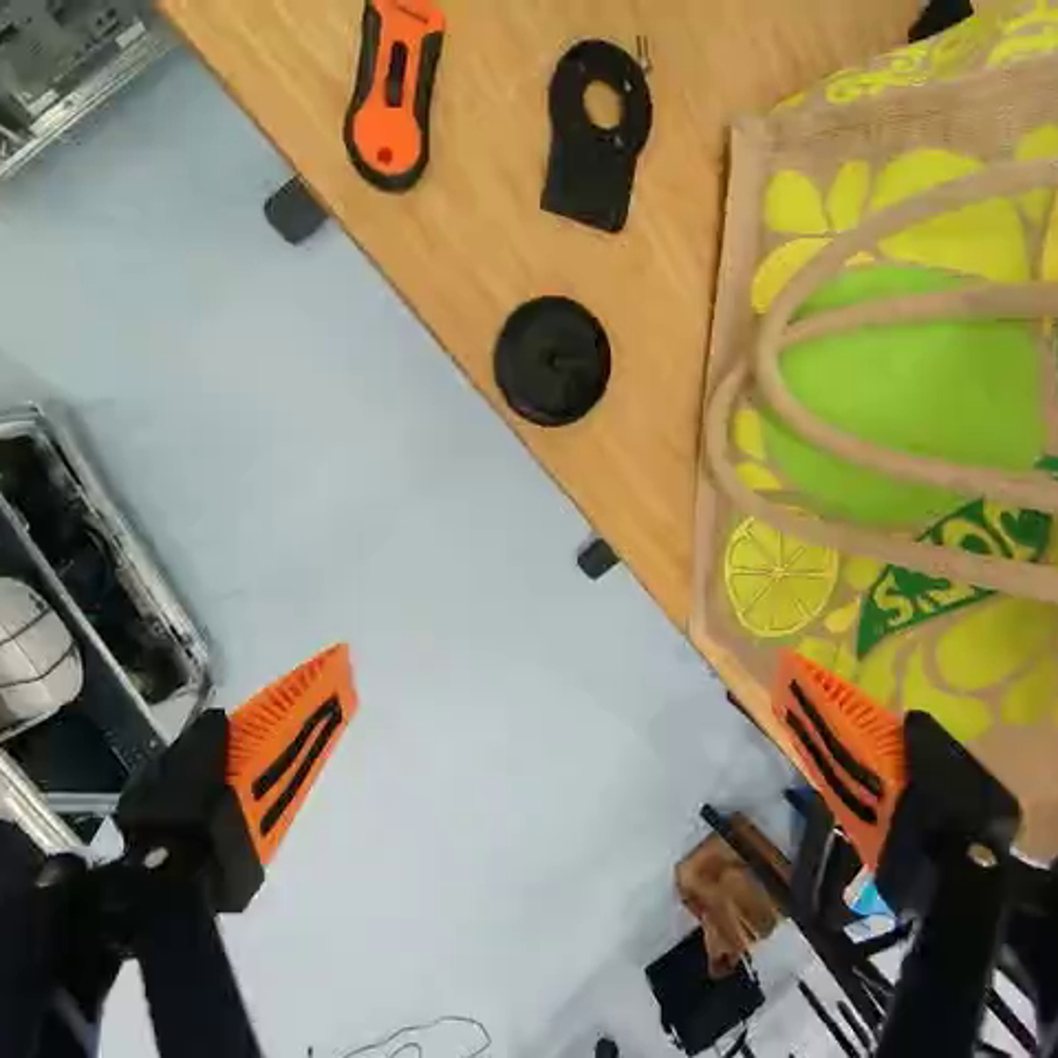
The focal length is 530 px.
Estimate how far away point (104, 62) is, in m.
0.69
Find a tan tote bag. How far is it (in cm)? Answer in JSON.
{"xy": [975, 483], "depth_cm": 30.0}
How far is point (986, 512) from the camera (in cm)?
32.4
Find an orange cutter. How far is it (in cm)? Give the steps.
Location: (402, 31)
Edges: (355, 89), (430, 98)
Size in pixels = √((430 - 355)² + (98 - 89)²) = 76 px
Physical size ≈ 4.2 cm
Distance from the camera = focal length × physical size / size in pixels = 530 × 4.2 / 76 = 29.3 cm
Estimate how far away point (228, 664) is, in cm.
106.3
